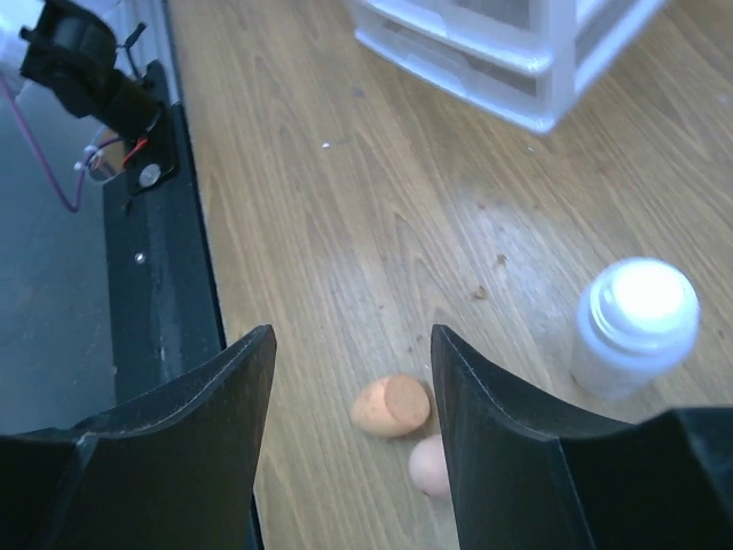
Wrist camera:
<question>With x increasing rightward in the image, would sorting the list [the white bottle at (637, 320), the peach egg-shaped sponge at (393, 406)] by descending x leave it unchanged?</question>
<answer>yes</answer>
<question>If this photo is mirrored horizontally, which side of the peach egg-shaped sponge will the white bottle at (637, 320) be on, left or right?</question>
<answer>left</answer>
<question>Towing the white bottle at (637, 320) and the peach egg-shaped sponge away from the lens together, is the white bottle at (637, 320) the trailing one?</question>
<answer>yes</answer>
<question>Suppose the image is a map with north at the top. Is the white bottle at (637, 320) north of the peach egg-shaped sponge?</question>
<answer>yes</answer>
<question>With y growing downward, would a filter keeping objects whose y is greater than the y of the peach egg-shaped sponge keep the white bottle at (637, 320)?</question>
<answer>no</answer>
